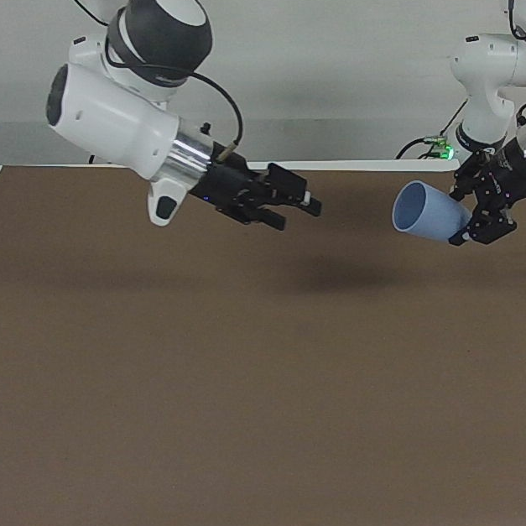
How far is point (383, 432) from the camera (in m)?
0.88
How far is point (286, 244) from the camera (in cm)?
110.6
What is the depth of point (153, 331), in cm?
97.9
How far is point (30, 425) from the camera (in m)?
0.87
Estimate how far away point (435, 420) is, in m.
0.89
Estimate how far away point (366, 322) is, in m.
1.00
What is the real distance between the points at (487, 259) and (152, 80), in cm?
76.6
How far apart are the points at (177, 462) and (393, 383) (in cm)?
39.2
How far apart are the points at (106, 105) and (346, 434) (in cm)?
62.3
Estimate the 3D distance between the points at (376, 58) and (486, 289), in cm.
98.9
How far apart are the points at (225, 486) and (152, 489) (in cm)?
11.5
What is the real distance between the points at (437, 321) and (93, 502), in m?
0.67
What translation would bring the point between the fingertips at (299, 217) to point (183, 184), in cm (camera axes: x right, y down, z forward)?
-13.8, -2.8, -12.7
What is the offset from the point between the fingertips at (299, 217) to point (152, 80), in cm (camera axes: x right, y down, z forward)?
-16.8, -14.5, -15.2
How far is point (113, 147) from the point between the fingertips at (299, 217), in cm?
27.7
